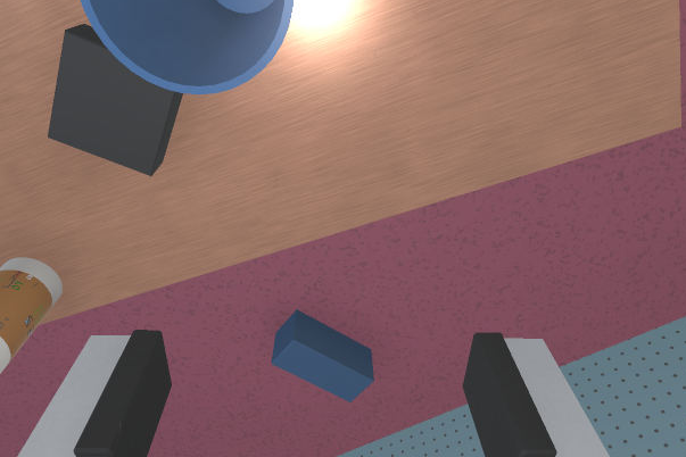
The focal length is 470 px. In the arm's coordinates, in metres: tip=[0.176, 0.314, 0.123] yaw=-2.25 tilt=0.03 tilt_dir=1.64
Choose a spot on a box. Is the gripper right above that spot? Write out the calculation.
Box: at (109, 106)
Spot straight below the gripper: (328, 90)
Offset right in the picture ≈ -0.122 m
Offset up in the picture ≈ -0.005 m
Picture right, in the arm's axes = (cos(yaw), sin(yaw)) = (cos(-2.25), sin(-2.25)) = (-0.628, -0.778)
Picture up, in the arm's axes = (-sin(yaw), cos(yaw)) = (0.778, -0.628)
Move = offset right × picture right + offset up × picture up = -0.122 × (-0.628, -0.778) + (-0.005) × (0.778, -0.628) = (0.073, 0.098) m
Target = tip + move = (0.176, 0.314) + (0.073, 0.098) = (0.249, 0.412) m
Length of the move = √(0.073² + 0.098²) = 0.122 m
Lined up (within 0.02 m)? 0.122 ≥ 0.02, so no
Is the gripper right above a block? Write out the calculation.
Block: at (323, 356)
Spot straight below the gripper: (328, 90)
Offset right in the picture ≈ 0.000 m
Offset up in the picture ≈ -0.186 m
Picture right, in the arm's axes = (cos(yaw), sin(yaw)) = (cos(-2.25), sin(-2.25)) = (-0.628, -0.778)
Picture up, in the arm's axes = (-sin(yaw), cos(yaw)) = (0.778, -0.628)
Move = offset right × picture right + offset up × picture up = 0.000 × (-0.628, -0.778) + (-0.186) × (0.778, -0.628) = (-0.145, 0.117) m
Target = tip + move = (0.176, 0.314) + (-0.145, 0.117) = (0.031, 0.431) m
Length of the move = √((-0.145)² + 0.117²) = 0.186 m
Lined up (within 0.02 m)? 0.186 ≥ 0.02, so no
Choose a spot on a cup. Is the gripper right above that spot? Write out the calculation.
Cup: at (187, 1)
Spot straight below the gripper: (328, 90)
Offset right in the picture ≈ -0.068 m
Offset up in the picture ≈ 0.052 m
Picture right, in the arm's axes = (cos(yaw), sin(yaw)) = (cos(-2.25), sin(-2.25)) = (-0.628, -0.778)
Picture up, in the arm's axes = (-sin(yaw), cos(yaw)) = (0.778, -0.628)
Move = offset right × picture right + offset up × picture up = -0.068 × (-0.628, -0.778) + 0.052 × (0.778, -0.628) = (0.083, 0.020) m
Target = tip + move = (0.176, 0.314) + (0.083, 0.020) = (0.259, 0.334) m
Length of the move = √(0.083² + 0.020²) = 0.085 m
Lined up (within 0.02 m)? 0.085 ≥ 0.02, so no
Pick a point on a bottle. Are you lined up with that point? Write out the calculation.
Bottle: at (5, 317)
Spot straight below the gripper: (328, 90)
Offset right in the picture ≈ -0.204 m
Offset up in the picture ≈ -0.135 m
Picture right, in the arm's axes = (cos(yaw), sin(yaw)) = (cos(-2.25), sin(-2.25)) = (-0.628, -0.778)
Picture up, in the arm's axes = (-sin(yaw), cos(yaw)) = (0.778, -0.628)
Move = offset right × picture right + offset up × picture up = -0.204 × (-0.628, -0.778) + (-0.135) × (0.778, -0.628) = (0.023, 0.243) m
Target = tip + move = (0.176, 0.314) + (0.023, 0.243) = (0.199, 0.557) m
Length of the move = √(0.023² + 0.243²) = 0.244 m
Lined up (within 0.02 m)? 0.244 ≥ 0.02, so no
